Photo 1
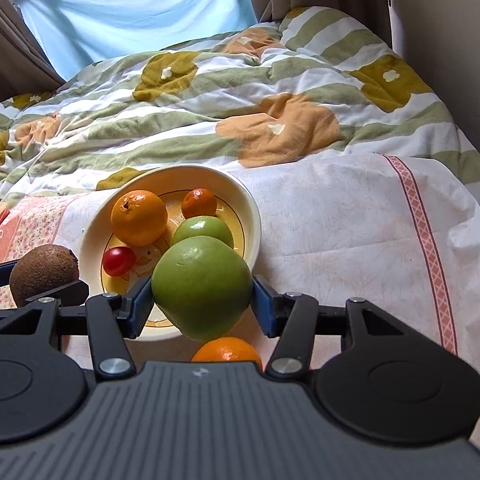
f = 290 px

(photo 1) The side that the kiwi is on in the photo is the left.
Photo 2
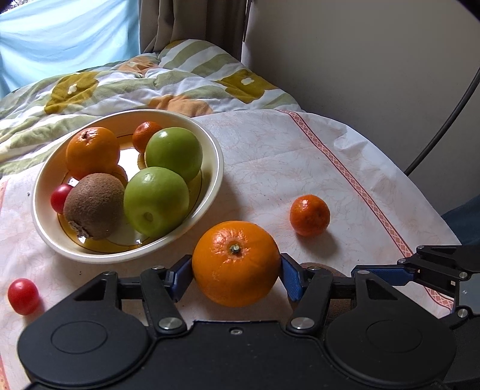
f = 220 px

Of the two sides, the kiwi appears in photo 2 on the left.
